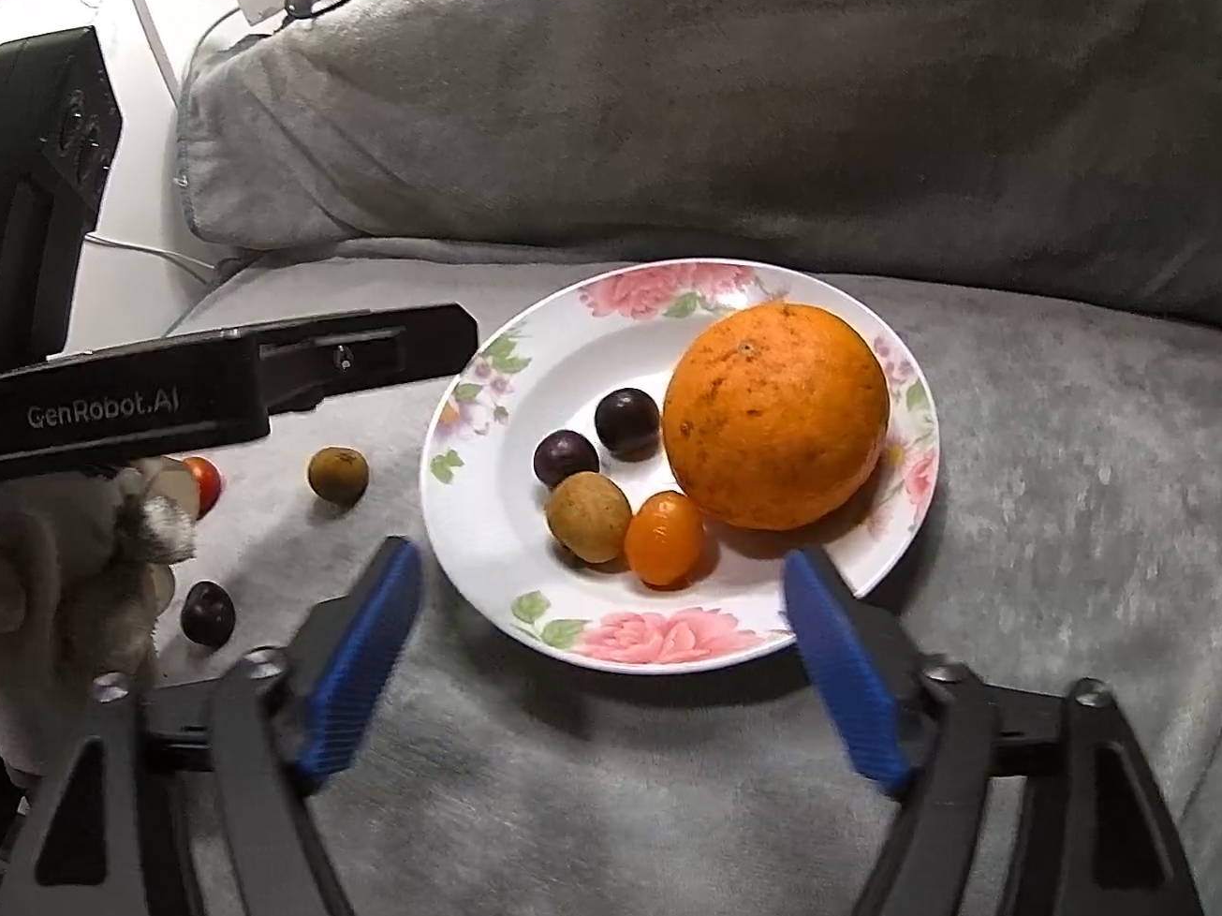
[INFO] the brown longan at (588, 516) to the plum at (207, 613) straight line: 165mm
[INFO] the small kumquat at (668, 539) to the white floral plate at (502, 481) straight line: 69mm
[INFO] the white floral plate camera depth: 207mm
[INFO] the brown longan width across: 28mm
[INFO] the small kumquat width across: 28mm
